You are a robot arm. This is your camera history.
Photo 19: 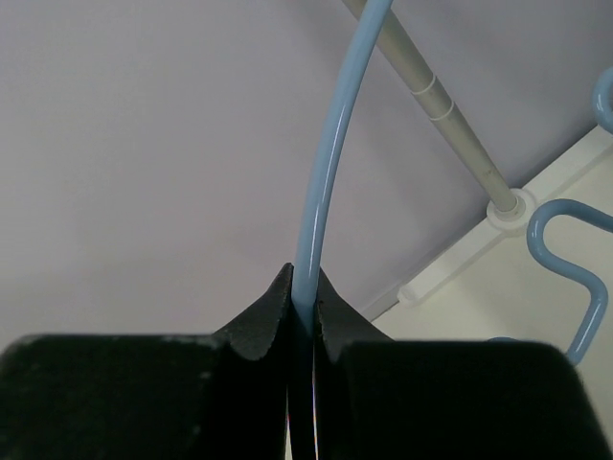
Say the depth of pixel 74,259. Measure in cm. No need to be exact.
35 centimetres

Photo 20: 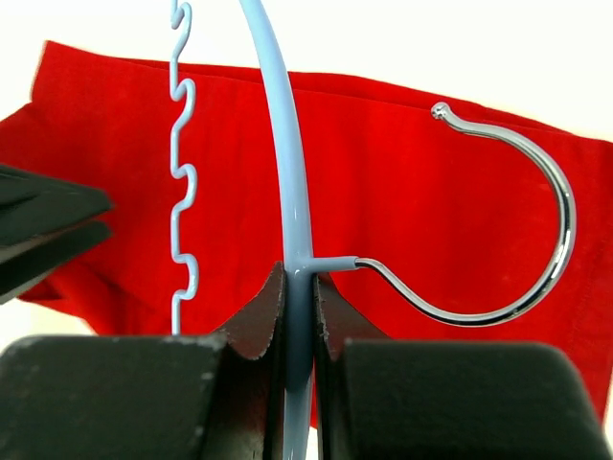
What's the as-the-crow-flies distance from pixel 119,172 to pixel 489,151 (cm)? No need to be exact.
30 centimetres

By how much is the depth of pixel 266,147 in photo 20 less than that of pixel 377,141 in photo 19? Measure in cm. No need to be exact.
9 centimetres

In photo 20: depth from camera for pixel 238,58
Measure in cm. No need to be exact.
31 centimetres

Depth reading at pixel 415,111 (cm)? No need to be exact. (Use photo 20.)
23 centimetres

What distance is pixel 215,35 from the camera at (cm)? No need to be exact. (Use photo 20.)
32 centimetres

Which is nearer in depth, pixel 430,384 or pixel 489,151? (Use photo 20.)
pixel 430,384

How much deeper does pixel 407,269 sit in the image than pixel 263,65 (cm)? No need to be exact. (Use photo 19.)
27 centimetres

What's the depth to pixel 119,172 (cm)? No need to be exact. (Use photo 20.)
34 centimetres

